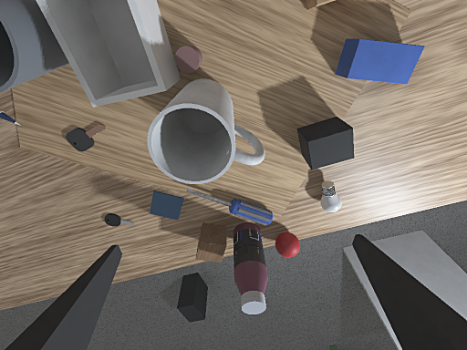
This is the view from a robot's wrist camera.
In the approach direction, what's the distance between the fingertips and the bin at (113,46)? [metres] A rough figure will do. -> 0.20 m in the pointing direction.
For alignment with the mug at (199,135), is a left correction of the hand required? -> Yes.
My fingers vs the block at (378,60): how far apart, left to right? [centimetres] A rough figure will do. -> Just about 14 cm to the right.
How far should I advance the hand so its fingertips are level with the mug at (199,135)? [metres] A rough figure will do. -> 0.19 m forward.
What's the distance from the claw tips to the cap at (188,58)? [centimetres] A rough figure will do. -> approx 18 cm
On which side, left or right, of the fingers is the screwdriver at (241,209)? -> The screwdriver at (241,209)? right.
